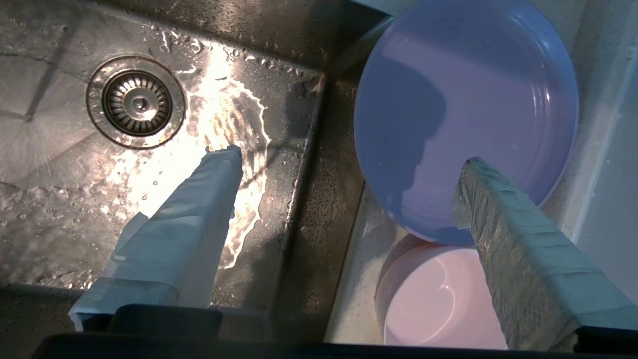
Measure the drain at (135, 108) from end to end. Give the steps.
Physical size ≈ 12.1 cm
Opposite edges: (135, 56), (135, 147)
Size in pixels = 147 - 56 = 91 px
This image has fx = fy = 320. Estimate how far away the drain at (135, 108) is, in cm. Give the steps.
Distance = focal length * physical size / size in pixels = 320 * 12.1 / 91 = 42.5 cm
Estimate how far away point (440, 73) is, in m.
0.259
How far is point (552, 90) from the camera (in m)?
0.271
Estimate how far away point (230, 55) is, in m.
0.453
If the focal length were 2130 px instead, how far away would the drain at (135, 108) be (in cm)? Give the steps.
Distance = focal length * physical size / size in pixels = 2130 * 12.1 / 91 = 283.2 cm
